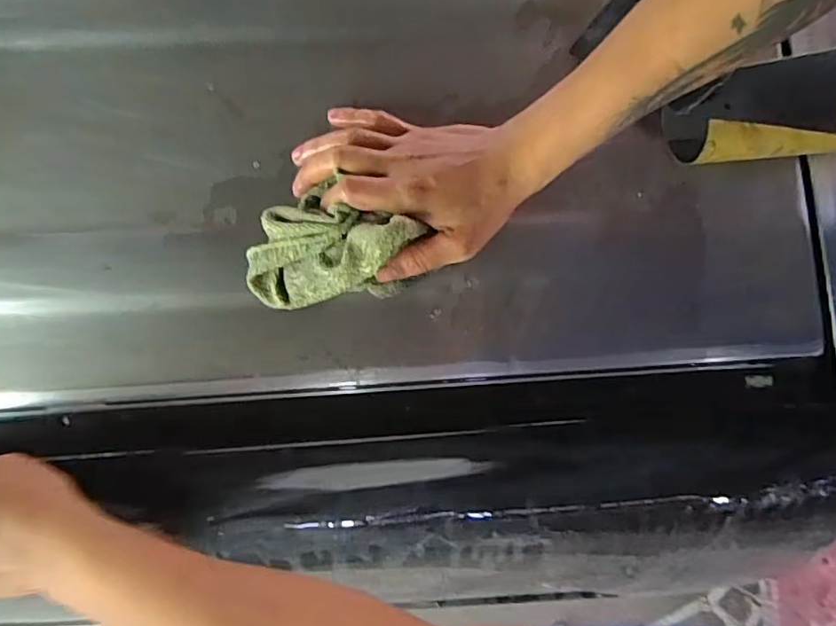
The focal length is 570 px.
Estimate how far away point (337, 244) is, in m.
0.359
